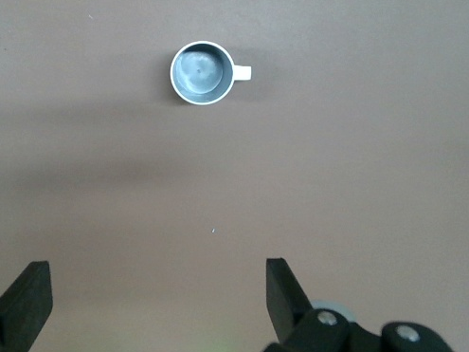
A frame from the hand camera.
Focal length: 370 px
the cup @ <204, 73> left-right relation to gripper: Right
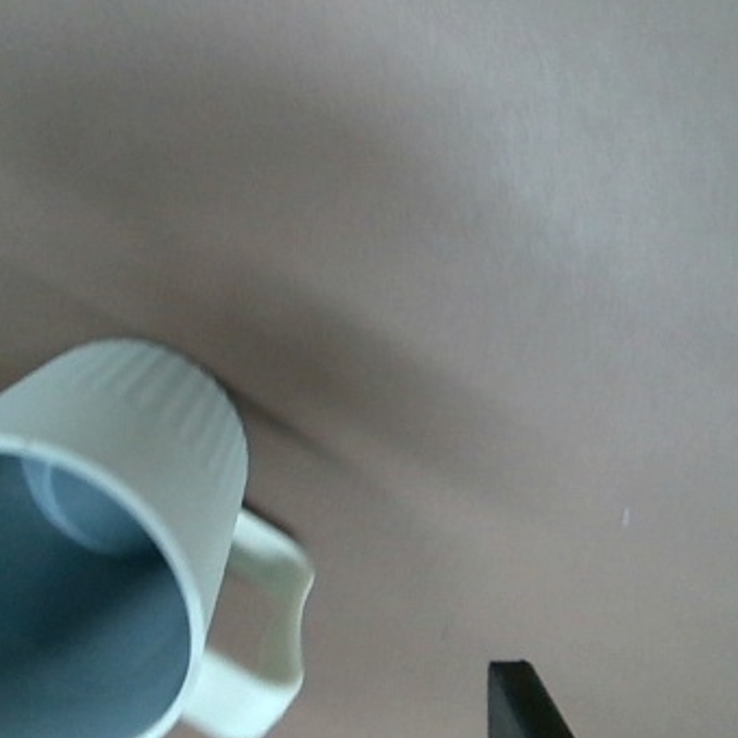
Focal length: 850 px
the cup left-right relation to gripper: Left
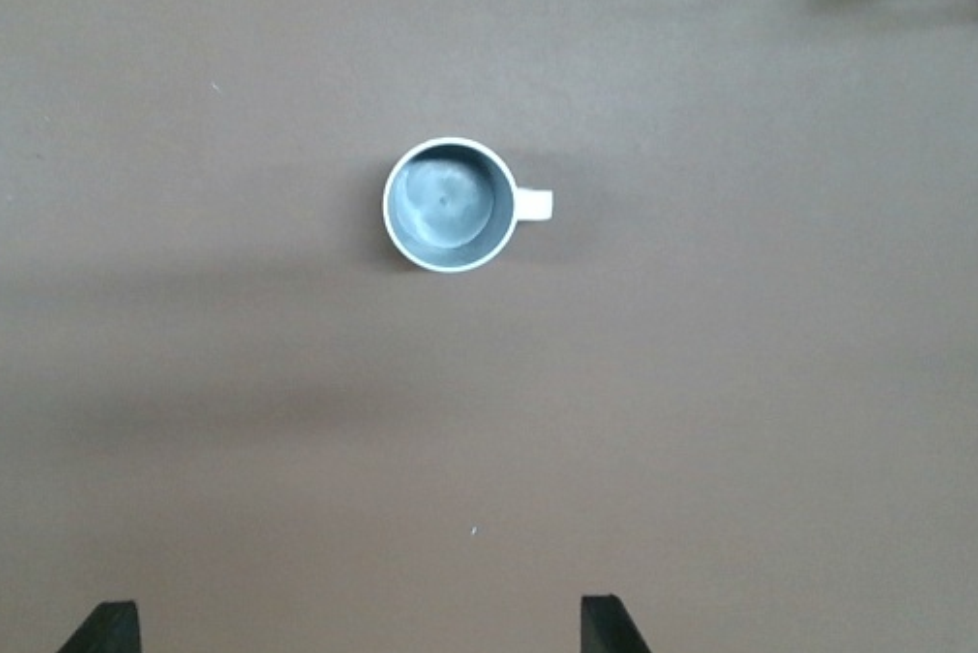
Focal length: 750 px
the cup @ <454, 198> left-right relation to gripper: Right
